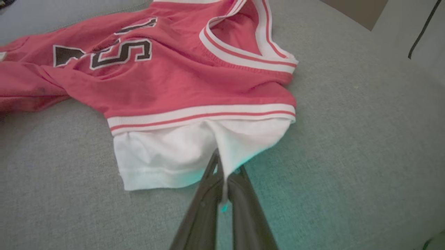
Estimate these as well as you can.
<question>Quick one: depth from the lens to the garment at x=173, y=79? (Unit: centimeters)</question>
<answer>17.6</answer>
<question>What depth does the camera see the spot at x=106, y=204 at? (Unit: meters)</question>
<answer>0.133</answer>
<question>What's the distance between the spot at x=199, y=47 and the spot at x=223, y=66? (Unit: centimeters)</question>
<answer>3.9</answer>
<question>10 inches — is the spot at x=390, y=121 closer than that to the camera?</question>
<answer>yes</answer>
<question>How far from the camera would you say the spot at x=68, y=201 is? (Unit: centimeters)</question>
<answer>13.3</answer>
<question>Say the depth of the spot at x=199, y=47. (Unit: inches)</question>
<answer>7.4</answer>
